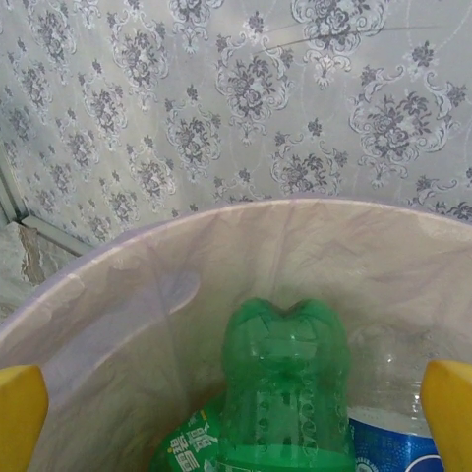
### Which lateral direction should the bin at x=123, y=329 be displaced in so that it is horizontally centred in the frame, the camera remaining stationary?
right

### right or left: the green bottle at x=304, y=346 position relative to gripper in the photo?
right

### moving the gripper 0.09 m forward: do the fingertips end up short of the green bottle at x=304, y=346?
no

### Moving 0.1 m along the pointing direction, do the gripper's fingertips undershoot the bin at x=123, y=329?
no

